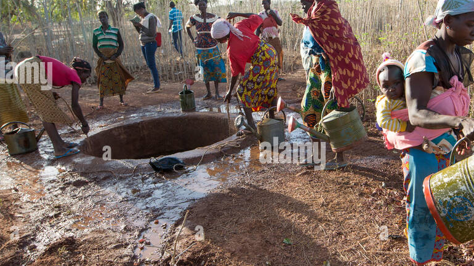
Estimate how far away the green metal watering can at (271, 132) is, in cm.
428.5
